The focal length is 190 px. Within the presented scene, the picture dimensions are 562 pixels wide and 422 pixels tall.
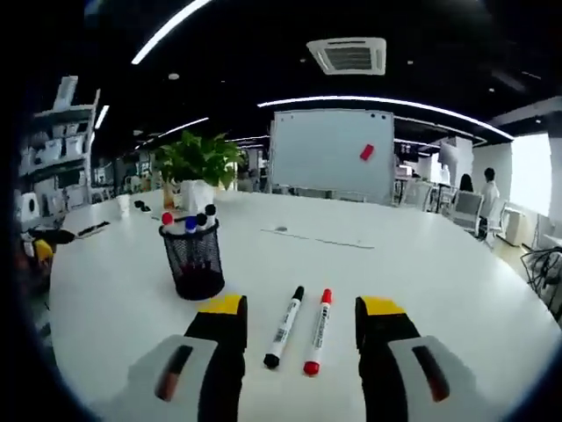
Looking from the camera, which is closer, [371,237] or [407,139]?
[371,237]

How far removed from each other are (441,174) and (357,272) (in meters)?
3.444

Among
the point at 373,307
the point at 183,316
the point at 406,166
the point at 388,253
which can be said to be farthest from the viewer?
the point at 406,166

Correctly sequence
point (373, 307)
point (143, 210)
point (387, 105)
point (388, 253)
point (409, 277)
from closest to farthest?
point (373, 307), point (409, 277), point (388, 253), point (143, 210), point (387, 105)

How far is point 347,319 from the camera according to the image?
0.199m

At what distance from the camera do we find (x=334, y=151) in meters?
1.220

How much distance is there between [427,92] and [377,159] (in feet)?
9.831

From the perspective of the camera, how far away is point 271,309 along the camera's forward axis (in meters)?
0.218

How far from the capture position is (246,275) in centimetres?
29.1

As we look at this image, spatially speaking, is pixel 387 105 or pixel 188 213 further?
pixel 387 105

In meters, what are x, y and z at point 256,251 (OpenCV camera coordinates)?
(-0.079, 0.077, 0.381)

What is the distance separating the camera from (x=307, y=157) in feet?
4.271

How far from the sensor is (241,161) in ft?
2.374

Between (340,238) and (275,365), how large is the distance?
370 millimetres

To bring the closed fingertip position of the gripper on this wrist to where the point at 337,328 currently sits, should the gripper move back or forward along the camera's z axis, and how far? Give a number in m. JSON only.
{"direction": "forward", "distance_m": 0.058}

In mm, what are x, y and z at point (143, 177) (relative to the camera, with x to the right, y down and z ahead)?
(-4394, -1115, 3975)

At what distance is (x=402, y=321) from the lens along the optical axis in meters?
0.073

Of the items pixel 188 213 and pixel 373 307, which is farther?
pixel 188 213

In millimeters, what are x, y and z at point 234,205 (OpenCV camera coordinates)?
(-277, -46, 820)

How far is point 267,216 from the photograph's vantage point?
0.649 metres

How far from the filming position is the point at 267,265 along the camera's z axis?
327mm

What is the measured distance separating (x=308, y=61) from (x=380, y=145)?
84.54 inches

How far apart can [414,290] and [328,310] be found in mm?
161

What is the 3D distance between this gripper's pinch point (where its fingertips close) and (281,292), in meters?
0.142

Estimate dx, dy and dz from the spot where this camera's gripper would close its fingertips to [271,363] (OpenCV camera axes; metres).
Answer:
(-0.032, 0.082, 0.002)

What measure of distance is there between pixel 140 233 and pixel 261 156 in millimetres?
5091

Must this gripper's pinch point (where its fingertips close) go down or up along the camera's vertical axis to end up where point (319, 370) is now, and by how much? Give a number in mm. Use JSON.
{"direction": "down", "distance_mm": 93}
